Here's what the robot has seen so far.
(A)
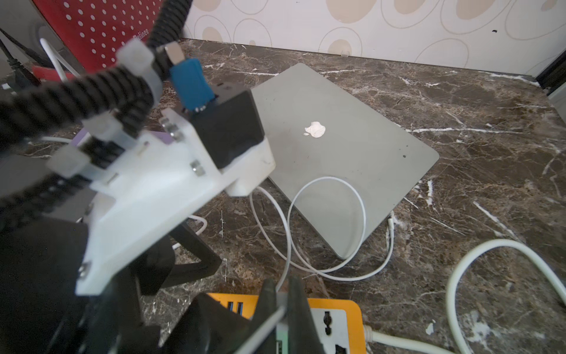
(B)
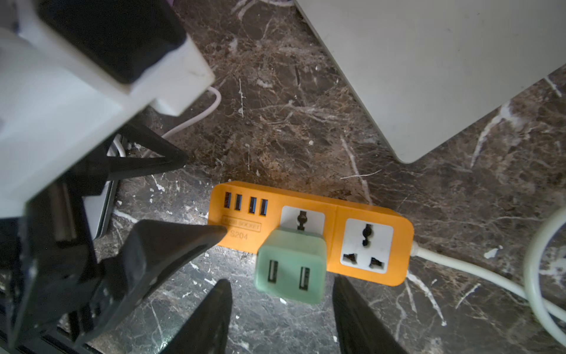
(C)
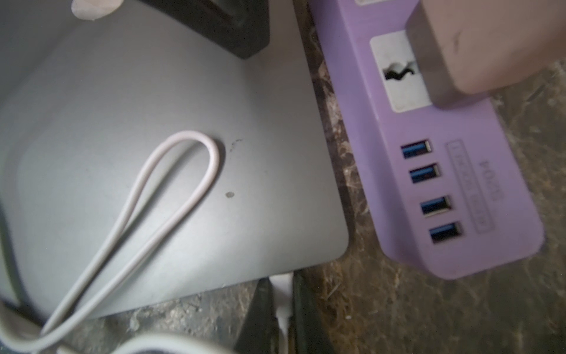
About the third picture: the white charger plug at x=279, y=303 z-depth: 9.1 cm
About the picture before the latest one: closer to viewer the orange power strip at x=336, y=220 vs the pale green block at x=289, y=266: the pale green block
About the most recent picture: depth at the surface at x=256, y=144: 9.6 cm
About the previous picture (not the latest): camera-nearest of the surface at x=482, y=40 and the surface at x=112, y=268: the surface at x=112, y=268
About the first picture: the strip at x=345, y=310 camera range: 18.3 cm
